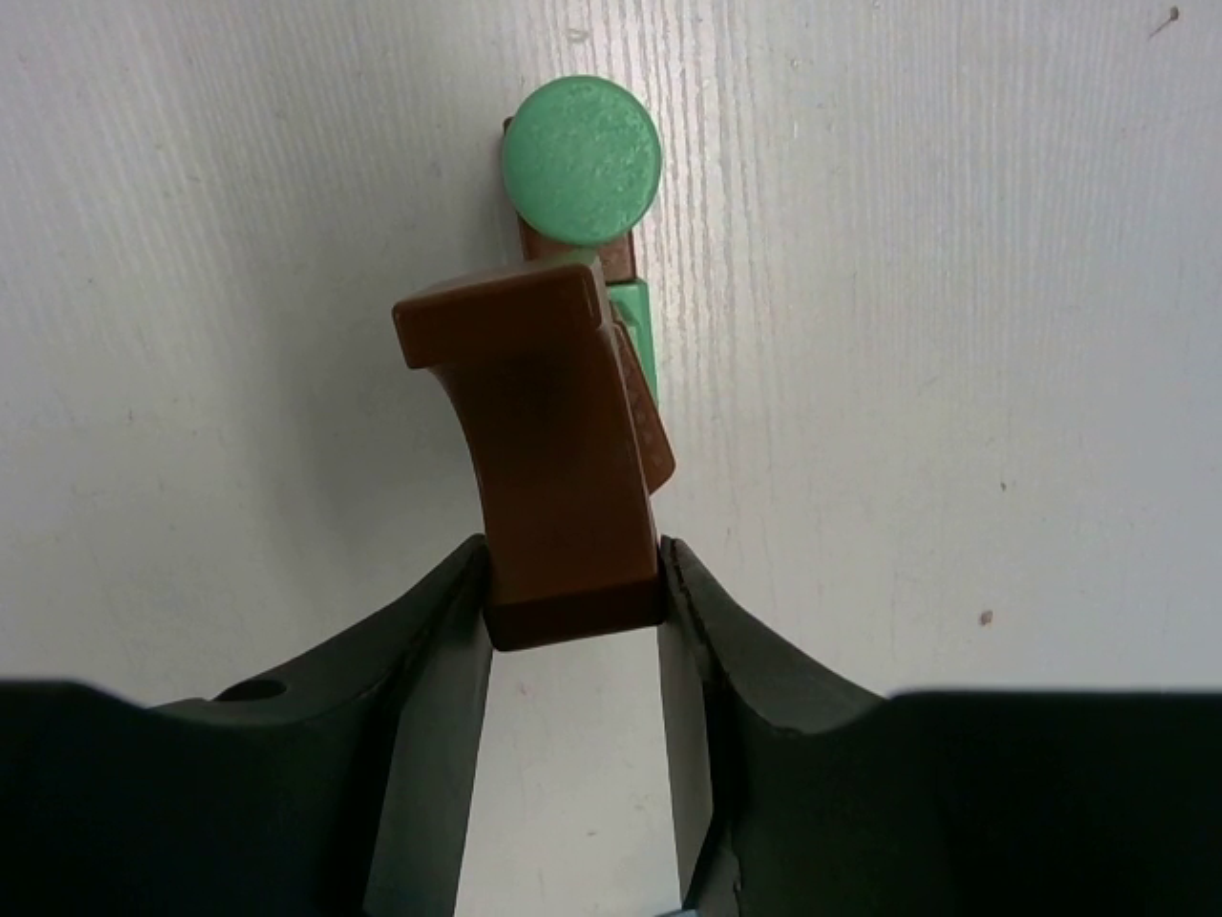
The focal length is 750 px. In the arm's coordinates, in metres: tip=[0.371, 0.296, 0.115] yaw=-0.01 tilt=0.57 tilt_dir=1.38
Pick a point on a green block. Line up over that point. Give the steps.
Green block: pixel (583, 148)
Going straight down, the gripper lands at: (579, 553)
Offset right in the picture ≈ 0.002 m
Offset up in the picture ≈ 0.076 m
Picture right, in the arm's axes = (cos(yaw), sin(yaw)) = (cos(-0.01), sin(-0.01)) = (1.000, -0.010)
Picture up, in the arm's axes = (-sin(yaw), cos(yaw)) = (0.010, 1.000)
Move = offset right * picture right + offset up * picture up = 0.002 * (1.000, -0.010) + 0.076 * (0.010, 1.000) = (0.003, 0.076) m
New position = tip + move = (0.371, 0.296) + (0.003, 0.076) = (0.374, 0.372) m
Distance to move = sqrt(0.003^2 + 0.076^2) = 0.076 m
Lined up already (within 0.02 m)? 0.076 >= 0.02, so no
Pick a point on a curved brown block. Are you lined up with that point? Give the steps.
Curved brown block: pixel (527, 362)
Going straight down, the gripper lands at: (579, 553)
Offset right in the picture ≈ -0.009 m
Offset up in the picture ≈ 0.042 m
Picture right, in the arm's axes = (cos(yaw), sin(yaw)) = (cos(-0.01), sin(-0.01)) = (1.000, -0.010)
Picture up, in the arm's axes = (-sin(yaw), cos(yaw)) = (0.010, 1.000)
Move = offset right * picture right + offset up * picture up = -0.009 * (1.000, -0.010) + 0.042 * (0.010, 1.000) = (-0.009, 0.042) m
New position = tip + move = (0.371, 0.296) + (-0.009, 0.042) = (0.362, 0.338) m
Distance to move = sqrt((-0.009)^2 + 0.042^2) = 0.043 m
Lined up (within 0.02 m)? 0.043 >= 0.02, so no
